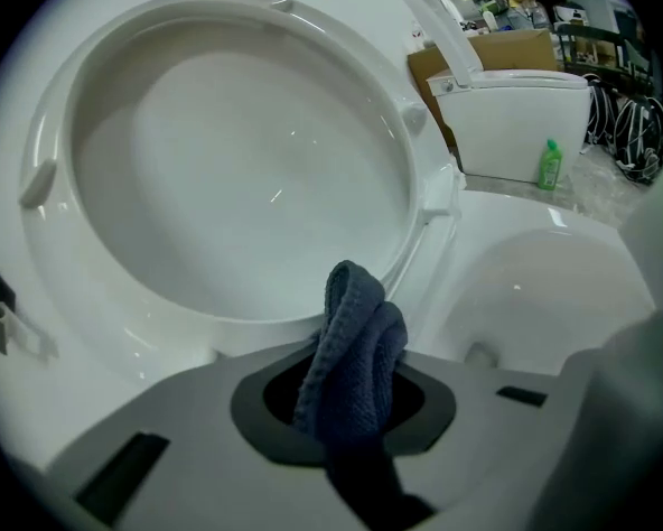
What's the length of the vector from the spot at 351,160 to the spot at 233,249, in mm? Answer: 132mm
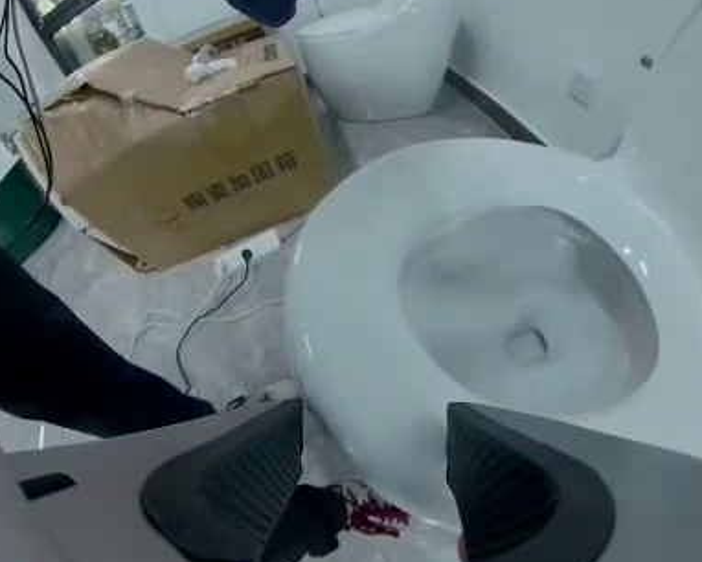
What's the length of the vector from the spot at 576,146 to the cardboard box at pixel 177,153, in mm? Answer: 1131mm
